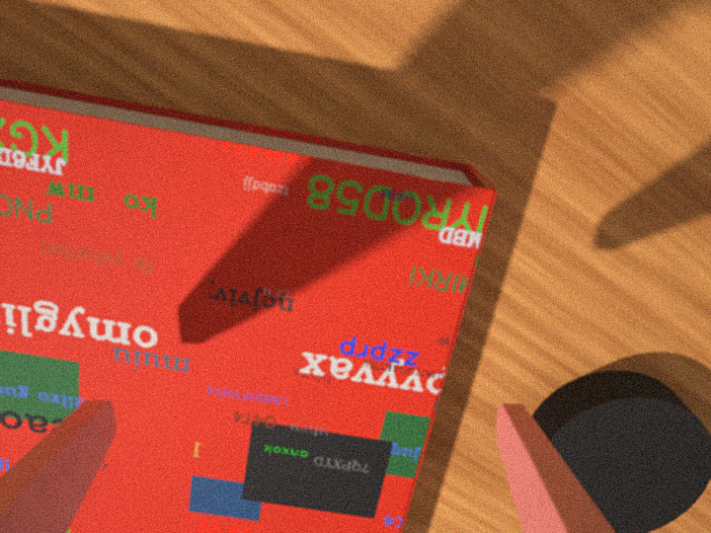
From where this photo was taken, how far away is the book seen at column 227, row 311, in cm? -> Approx. 12.5 cm.
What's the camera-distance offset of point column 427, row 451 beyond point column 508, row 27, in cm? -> Approx. 4.4 cm.
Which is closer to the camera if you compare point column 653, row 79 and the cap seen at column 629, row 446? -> Point column 653, row 79.
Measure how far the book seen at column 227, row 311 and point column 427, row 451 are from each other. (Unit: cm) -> Approx. 8.5 cm.
